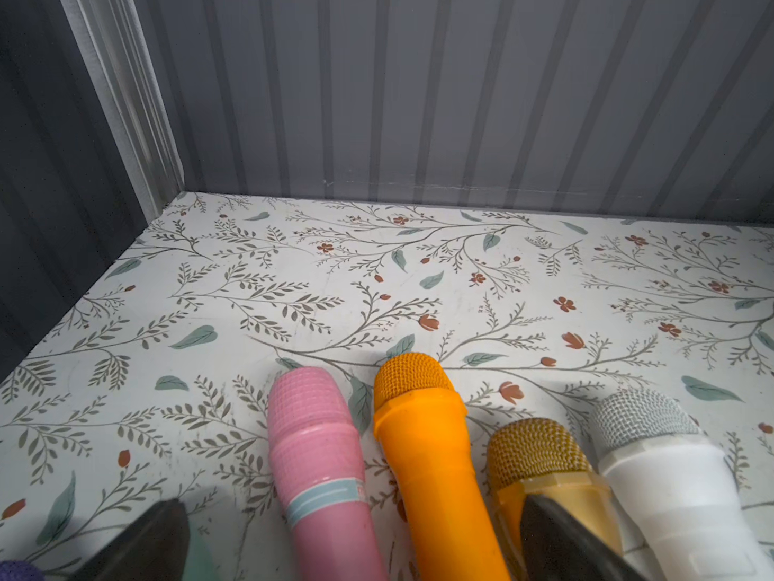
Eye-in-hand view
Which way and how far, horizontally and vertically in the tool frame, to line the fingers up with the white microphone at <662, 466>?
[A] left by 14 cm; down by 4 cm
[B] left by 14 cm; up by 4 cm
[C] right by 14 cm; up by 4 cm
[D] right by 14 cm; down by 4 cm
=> [D] right by 14 cm; down by 4 cm
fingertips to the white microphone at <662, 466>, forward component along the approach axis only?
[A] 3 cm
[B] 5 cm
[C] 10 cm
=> [B] 5 cm
